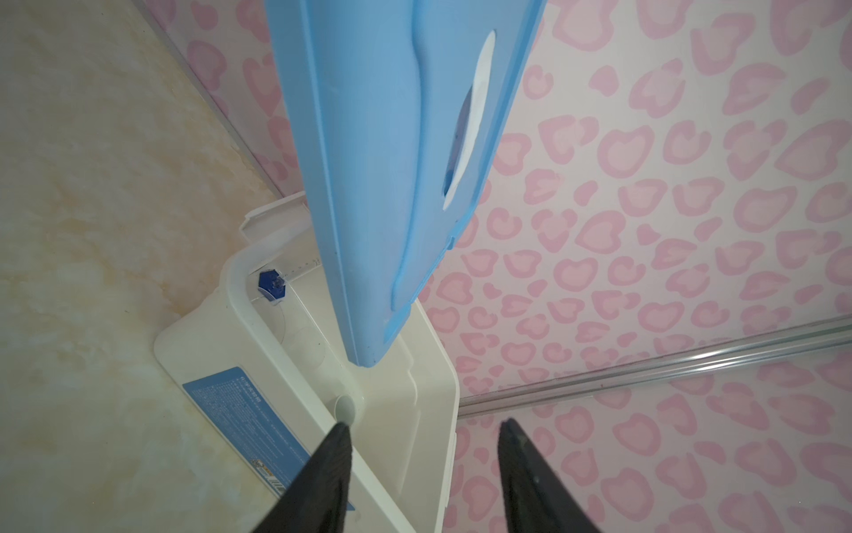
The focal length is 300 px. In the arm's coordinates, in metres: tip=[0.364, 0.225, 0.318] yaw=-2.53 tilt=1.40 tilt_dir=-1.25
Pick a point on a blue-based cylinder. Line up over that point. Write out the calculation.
Blue-based cylinder: at (271, 284)
Where the gripper would land: (43, 518)
Gap right in the image ≈ 0.077 m
Gap up in the image ≈ 0.250 m
Image right, in the arm's axes = (cos(yaw), sin(yaw)) = (cos(-2.53), sin(-2.53)) = (-0.819, -0.574)
Image up, in the arm's axes = (-sin(yaw), cos(yaw)) = (0.574, -0.819)
Move = gap right × image right + gap up × image up = 0.077 × (-0.819, -0.574) + 0.250 × (0.574, -0.819) = (0.080, -0.249) m
New position = tip + move = (0.364, 0.225) + (0.080, -0.249) = (0.444, -0.024) m
Length of the move = √(0.080² + (-0.249)²) = 0.262 m
Already lined up (within 0.02 m)? 0.262 ≥ 0.02, so no
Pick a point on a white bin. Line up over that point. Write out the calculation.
White bin: at (239, 323)
Where the gripper would land: (43, 518)
Gap right in the image ≈ -0.006 m, after correcting for the viewing angle (in raw pixels, the point is right of the landing spot)
Gap up in the image ≈ 0.086 m
Image right, in the arm's axes = (cos(yaw), sin(yaw)) = (cos(-2.53), sin(-2.53)) = (-0.819, -0.574)
Image up, in the arm's axes = (-sin(yaw), cos(yaw)) = (0.574, -0.819)
Move = gap right × image right + gap up × image up = -0.006 × (-0.819, -0.574) + 0.086 × (0.574, -0.819) = (0.054, -0.067) m
New position = tip + move = (0.364, 0.225) + (0.054, -0.067) = (0.418, 0.158) m
Length of the move = √(0.054² + (-0.067)²) = 0.086 m
Already lined up (within 0.02 m)? 0.086 ≥ 0.02, so no
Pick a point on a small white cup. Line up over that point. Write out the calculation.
Small white cup: at (345, 408)
Where the gripper would land: (43, 518)
Gap right in the image ≈ 0.233 m
Gap up in the image ≈ 0.133 m
Image right, in the arm's axes = (cos(yaw), sin(yaw)) = (cos(-2.53), sin(-2.53)) = (-0.819, -0.574)
Image up, in the arm's axes = (-sin(yaw), cos(yaw)) = (0.574, -0.819)
Move = gap right × image right + gap up × image up = 0.233 × (-0.819, -0.574) + 0.133 × (0.574, -0.819) = (-0.114, -0.243) m
New position = tip + move = (0.364, 0.225) + (-0.114, -0.243) = (0.250, -0.018) m
Length of the move = √((-0.114)² + (-0.243)²) = 0.268 m
Already lined up (within 0.02 m)? 0.268 ≥ 0.02, so no
